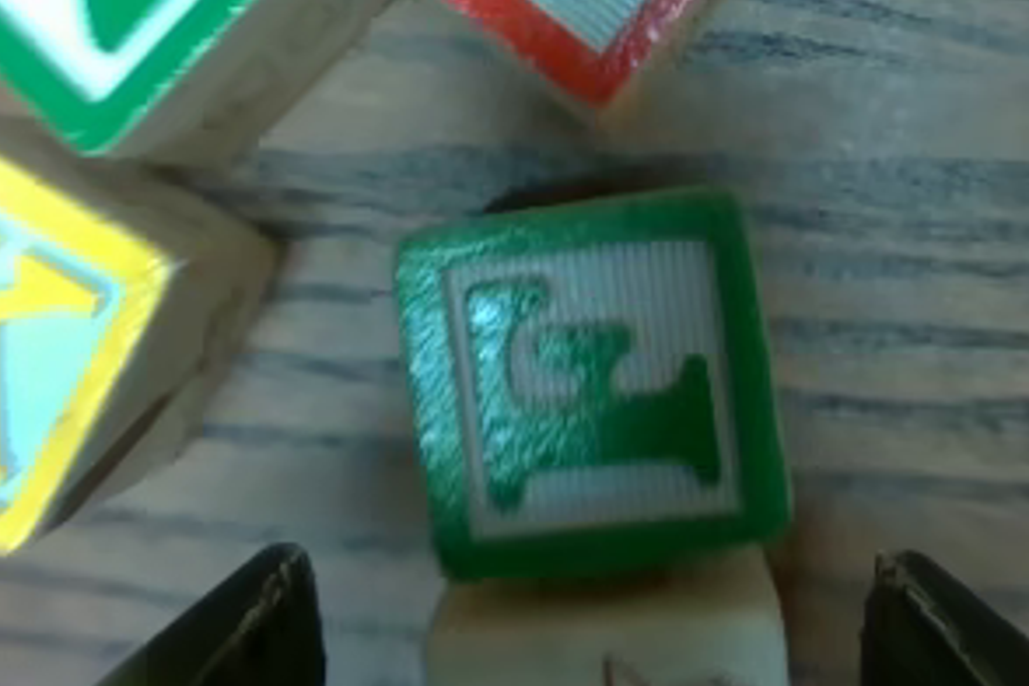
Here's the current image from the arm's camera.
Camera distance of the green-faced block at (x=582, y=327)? Depth: 3.6 inches.
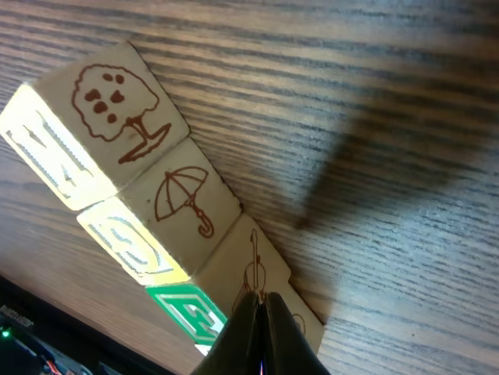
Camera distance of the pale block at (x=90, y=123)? Depth: 3.0 inches.
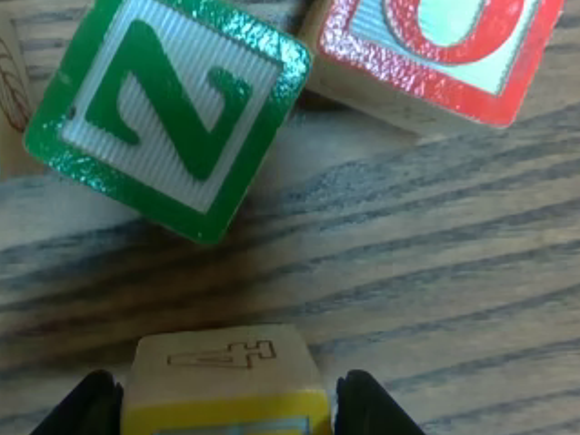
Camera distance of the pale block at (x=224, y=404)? Depth: 3.2 inches.
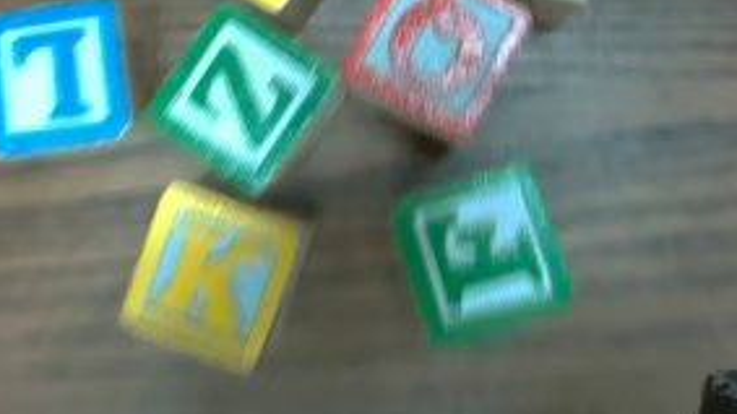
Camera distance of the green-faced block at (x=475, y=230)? Depth: 6.5 inches.
